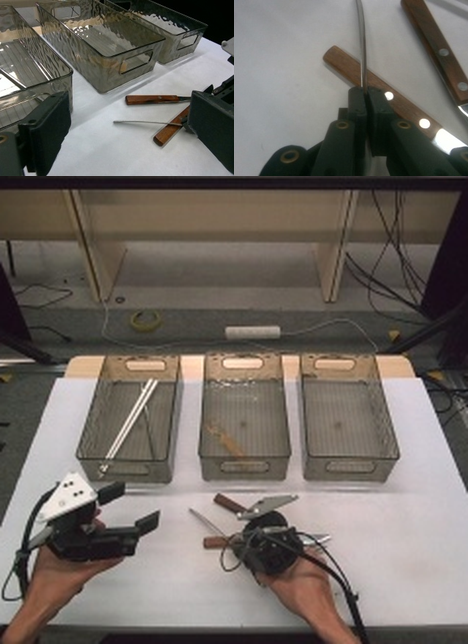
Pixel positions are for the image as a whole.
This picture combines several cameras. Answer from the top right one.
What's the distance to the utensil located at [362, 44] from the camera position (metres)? 0.134 m
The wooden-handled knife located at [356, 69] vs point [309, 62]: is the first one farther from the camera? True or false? false
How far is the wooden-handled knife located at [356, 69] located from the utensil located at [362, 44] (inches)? 1.1 in
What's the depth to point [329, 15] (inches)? 6.0 in
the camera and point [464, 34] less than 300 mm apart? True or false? true
